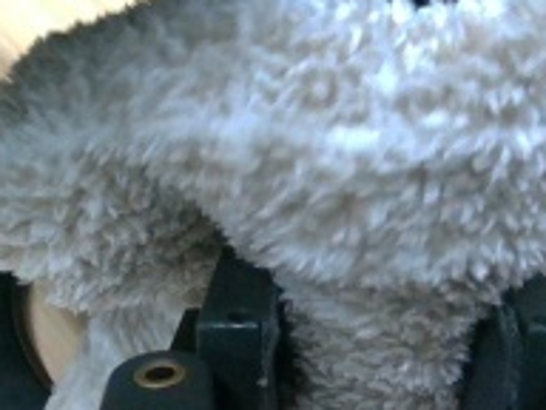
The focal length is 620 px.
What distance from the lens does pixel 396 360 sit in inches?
3.44

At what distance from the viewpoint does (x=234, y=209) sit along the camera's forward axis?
87mm

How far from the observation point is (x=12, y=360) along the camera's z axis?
0.24m

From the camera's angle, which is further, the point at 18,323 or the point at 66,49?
the point at 18,323

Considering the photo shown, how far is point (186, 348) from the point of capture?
3.51 inches

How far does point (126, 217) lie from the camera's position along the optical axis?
0.310ft

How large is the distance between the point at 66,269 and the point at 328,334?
0.139 ft

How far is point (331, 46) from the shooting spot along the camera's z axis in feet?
0.27

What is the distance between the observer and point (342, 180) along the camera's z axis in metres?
0.08

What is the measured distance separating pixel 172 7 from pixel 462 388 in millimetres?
71

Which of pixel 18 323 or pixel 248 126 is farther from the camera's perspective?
pixel 18 323

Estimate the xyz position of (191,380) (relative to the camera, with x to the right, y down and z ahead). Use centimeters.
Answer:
(-0.9, 2.0, 7.1)

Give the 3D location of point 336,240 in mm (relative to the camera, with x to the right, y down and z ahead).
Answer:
(9, 5, 82)

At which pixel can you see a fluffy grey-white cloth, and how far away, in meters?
(356,166), 0.079 meters

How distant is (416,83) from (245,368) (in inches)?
1.65

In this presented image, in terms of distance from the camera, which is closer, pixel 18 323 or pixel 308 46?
pixel 308 46

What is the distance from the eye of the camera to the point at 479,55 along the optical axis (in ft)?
0.26

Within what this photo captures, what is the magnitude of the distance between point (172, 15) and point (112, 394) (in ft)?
0.18
